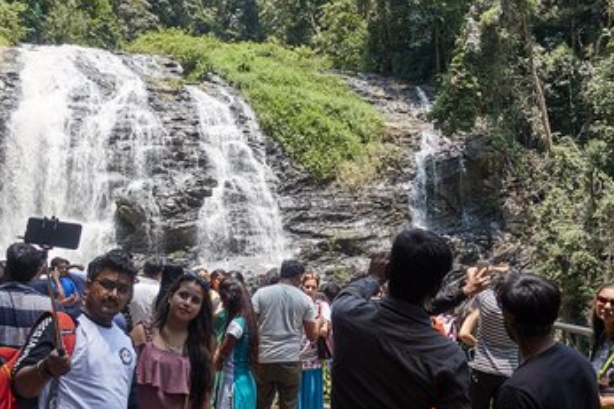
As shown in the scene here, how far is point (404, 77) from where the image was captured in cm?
3169

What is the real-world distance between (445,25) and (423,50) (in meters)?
1.70

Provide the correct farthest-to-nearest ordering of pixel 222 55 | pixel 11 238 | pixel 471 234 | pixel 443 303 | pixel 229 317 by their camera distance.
pixel 222 55 → pixel 471 234 → pixel 11 238 → pixel 229 317 → pixel 443 303

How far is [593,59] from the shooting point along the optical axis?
2454 cm

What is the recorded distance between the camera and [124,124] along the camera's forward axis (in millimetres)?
21780

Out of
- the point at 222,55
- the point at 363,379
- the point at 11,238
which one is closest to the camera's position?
the point at 363,379

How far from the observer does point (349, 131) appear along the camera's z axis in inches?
961

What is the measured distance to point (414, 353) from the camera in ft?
8.83

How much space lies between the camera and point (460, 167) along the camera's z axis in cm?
2370

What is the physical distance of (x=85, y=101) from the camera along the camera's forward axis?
22.5 meters

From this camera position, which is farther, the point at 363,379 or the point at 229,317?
the point at 229,317

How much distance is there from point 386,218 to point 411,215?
0.91 meters

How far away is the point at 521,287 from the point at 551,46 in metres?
25.3

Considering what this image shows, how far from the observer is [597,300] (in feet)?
12.4

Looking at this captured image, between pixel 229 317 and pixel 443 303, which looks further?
pixel 229 317

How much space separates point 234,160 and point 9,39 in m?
10.7

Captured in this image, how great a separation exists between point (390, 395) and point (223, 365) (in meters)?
3.61

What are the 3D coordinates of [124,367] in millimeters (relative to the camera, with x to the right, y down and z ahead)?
(-781, 699, 3447)

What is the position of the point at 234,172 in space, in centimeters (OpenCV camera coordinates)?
(-196, -87, 2167)

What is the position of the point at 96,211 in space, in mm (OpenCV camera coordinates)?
(-5275, 176, 20125)

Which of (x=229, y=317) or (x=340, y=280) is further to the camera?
(x=340, y=280)

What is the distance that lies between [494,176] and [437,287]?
21.3 m

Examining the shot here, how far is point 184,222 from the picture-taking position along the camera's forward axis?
20.0 meters
